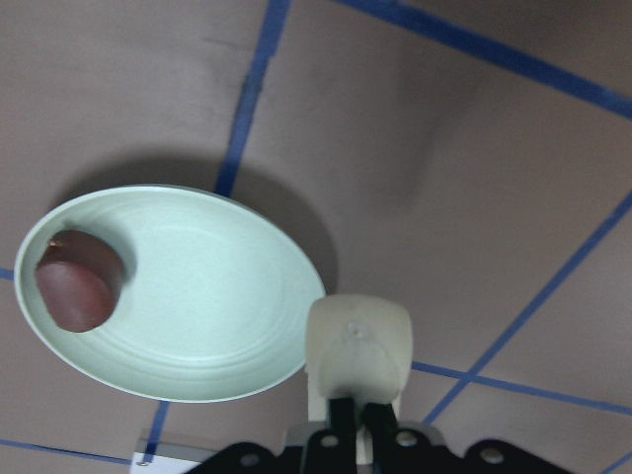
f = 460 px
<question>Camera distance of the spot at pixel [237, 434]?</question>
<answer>About 0.443 meters</answer>
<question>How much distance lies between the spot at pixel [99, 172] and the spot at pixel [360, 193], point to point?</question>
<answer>About 0.155 meters</answer>
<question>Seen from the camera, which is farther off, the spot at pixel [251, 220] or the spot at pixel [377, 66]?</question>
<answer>The spot at pixel [251, 220]</answer>
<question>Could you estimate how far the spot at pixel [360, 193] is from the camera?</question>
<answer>About 0.279 meters</answer>
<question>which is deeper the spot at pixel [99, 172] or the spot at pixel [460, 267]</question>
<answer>The spot at pixel [460, 267]</answer>
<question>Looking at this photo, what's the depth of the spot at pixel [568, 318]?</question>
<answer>About 0.349 meters</answer>
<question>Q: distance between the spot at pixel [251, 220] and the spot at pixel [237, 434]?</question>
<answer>About 0.266 meters</answer>
